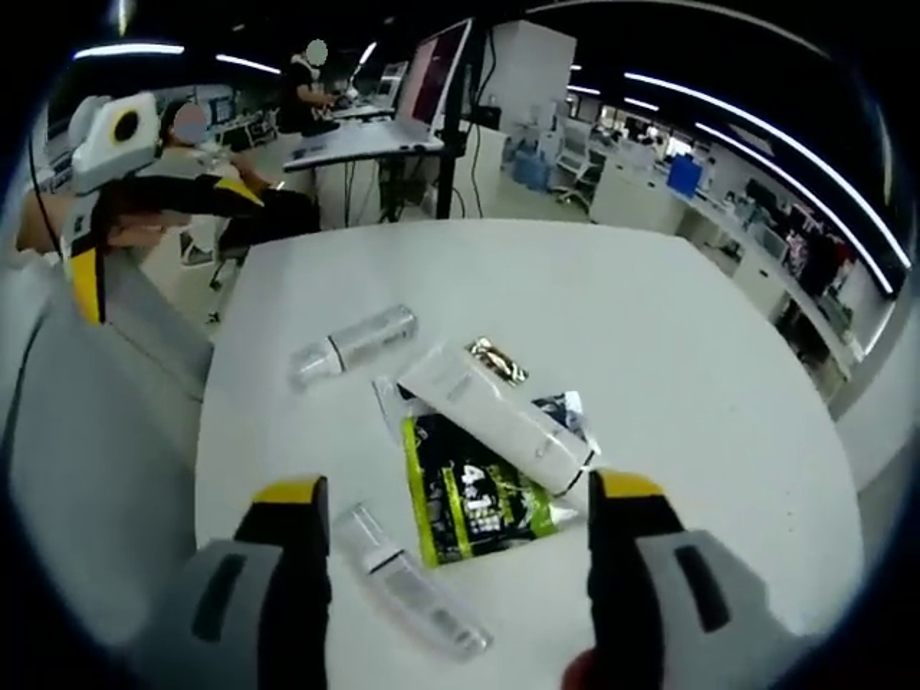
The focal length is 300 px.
**Question:** Does a 2 inches opening suffice to grasp the white bottle @ (352, 345) across its width?
**Answer:** Yes

